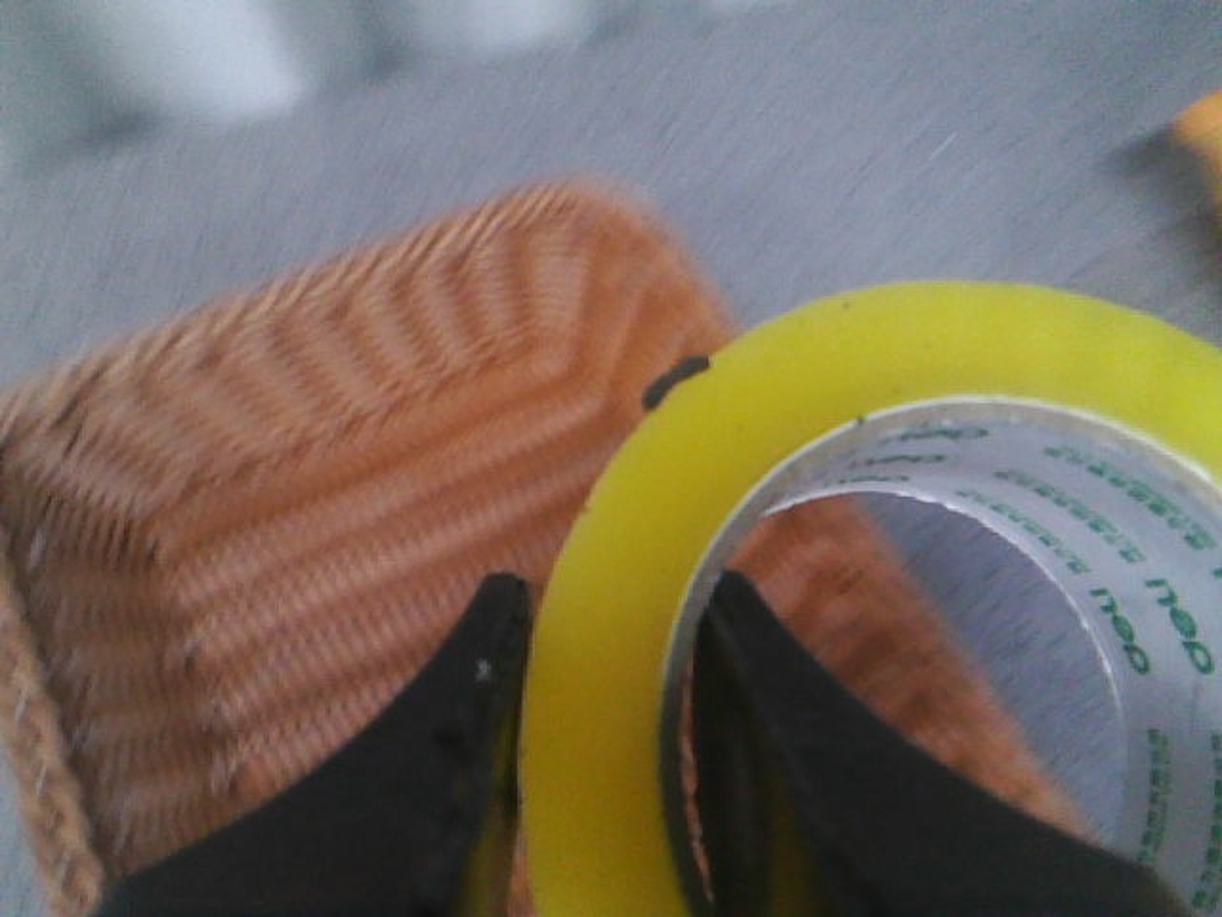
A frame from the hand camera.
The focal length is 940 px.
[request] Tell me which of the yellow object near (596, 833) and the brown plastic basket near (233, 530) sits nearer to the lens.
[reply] the yellow object
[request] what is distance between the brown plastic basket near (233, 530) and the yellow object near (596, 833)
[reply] 0.270 metres
